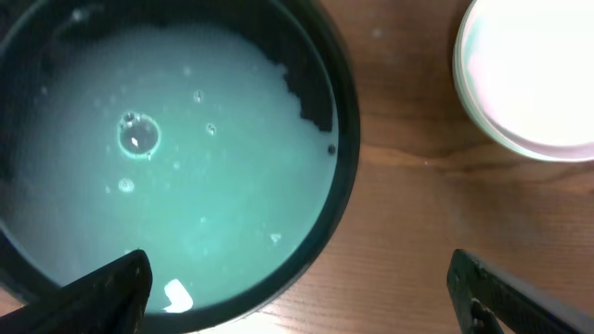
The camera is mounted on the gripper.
The surface at (470, 44) lies at roughly 281 mm from the camera.
In this image, the depth of the surface at (419, 298) is roughly 285 mm.
The distance between the lens and the surface at (152, 65) is 279 mm.
From the lens, the surface at (488, 57) is about 288 mm away.
The scene depth at the surface at (169, 248) is 278 mm.
In this image, the depth of the surface at (401, 110) is roughly 289 mm.
